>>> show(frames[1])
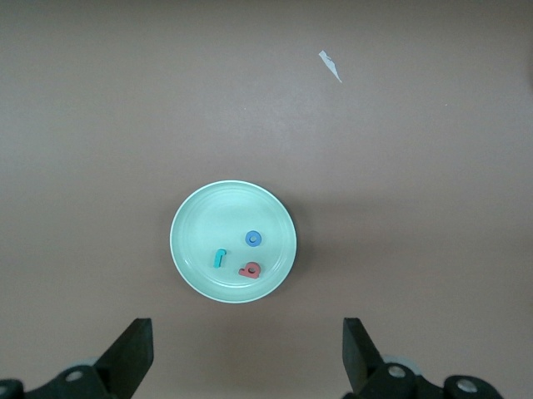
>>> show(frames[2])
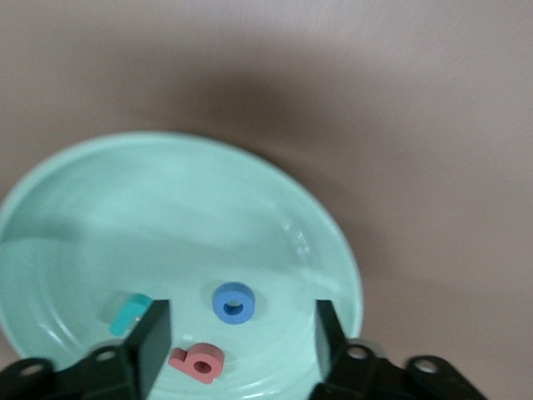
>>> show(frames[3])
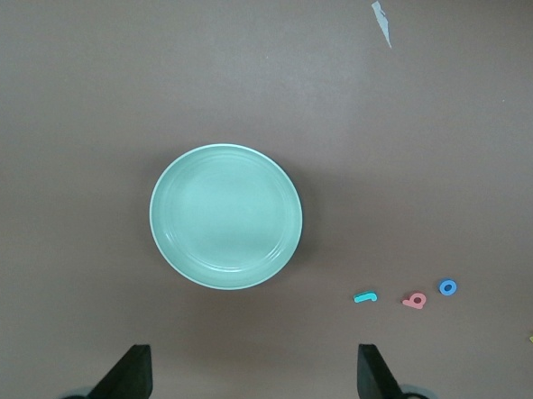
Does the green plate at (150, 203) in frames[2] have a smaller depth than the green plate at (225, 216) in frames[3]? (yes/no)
yes

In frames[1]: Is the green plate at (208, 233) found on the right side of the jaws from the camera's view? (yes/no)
no

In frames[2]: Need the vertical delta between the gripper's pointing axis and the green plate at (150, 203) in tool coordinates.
up by 4.6 centimetres

